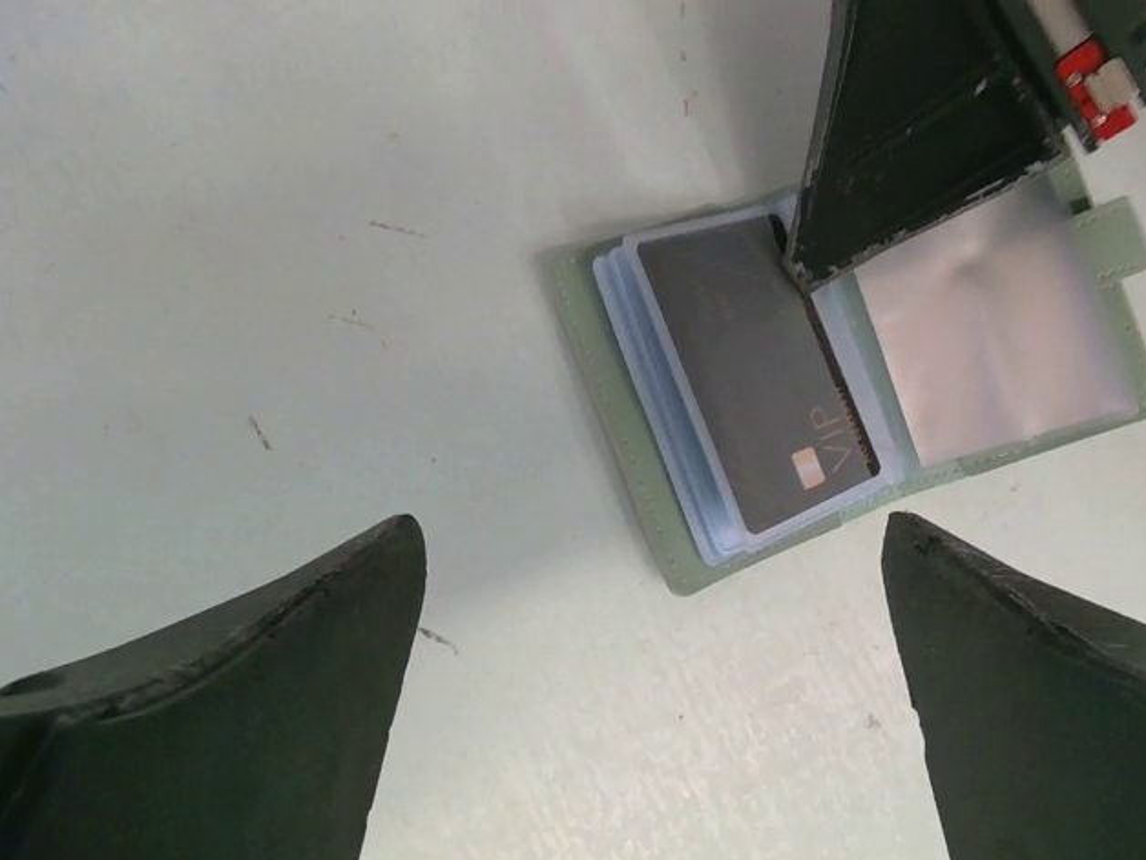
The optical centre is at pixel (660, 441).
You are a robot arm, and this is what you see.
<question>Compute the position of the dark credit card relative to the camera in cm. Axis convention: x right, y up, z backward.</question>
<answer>[3.4, 0.8, -22.7]</answer>
